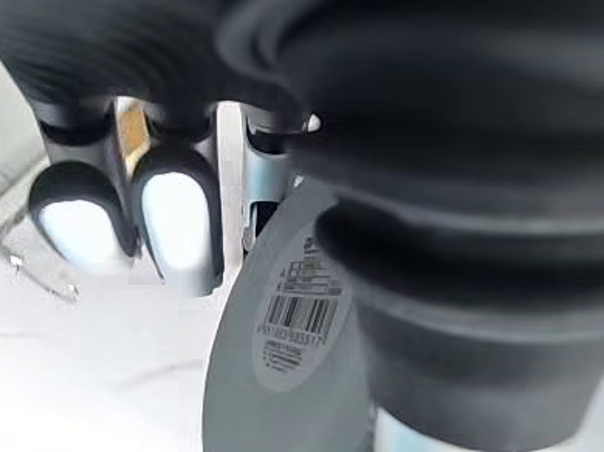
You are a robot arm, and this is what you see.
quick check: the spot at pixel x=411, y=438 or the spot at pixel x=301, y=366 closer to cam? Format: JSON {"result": "spot at pixel x=411, y=438"}
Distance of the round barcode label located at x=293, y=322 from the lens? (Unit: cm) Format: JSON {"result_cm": 12}
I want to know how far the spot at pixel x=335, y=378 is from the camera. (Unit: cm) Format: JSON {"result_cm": 9}
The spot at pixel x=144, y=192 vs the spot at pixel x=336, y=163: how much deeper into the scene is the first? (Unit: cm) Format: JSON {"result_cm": 5}
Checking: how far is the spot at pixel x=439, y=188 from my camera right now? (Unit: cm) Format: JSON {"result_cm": 5}
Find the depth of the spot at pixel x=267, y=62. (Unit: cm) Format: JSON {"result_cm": 7}
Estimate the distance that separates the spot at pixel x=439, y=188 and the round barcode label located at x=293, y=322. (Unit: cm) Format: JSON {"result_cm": 7}
